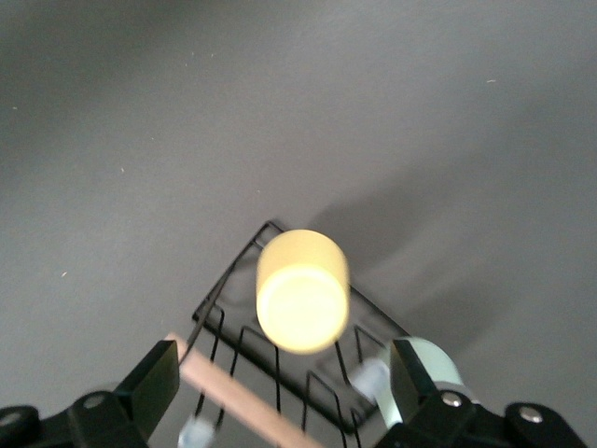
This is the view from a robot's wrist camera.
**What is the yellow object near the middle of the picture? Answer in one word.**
Cup

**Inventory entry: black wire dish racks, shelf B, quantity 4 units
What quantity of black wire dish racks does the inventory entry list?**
The entry lists 4 units.

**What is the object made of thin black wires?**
A wire rack

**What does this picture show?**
A robot gripper is over a black wire rack on a grey surface, with a yellow cup, a pinkish stick and some pale objects at the rack.

**What distance is there between point (350, 132) and the yellow cup seen at (300, 290)? No need to be exact.**
8 inches

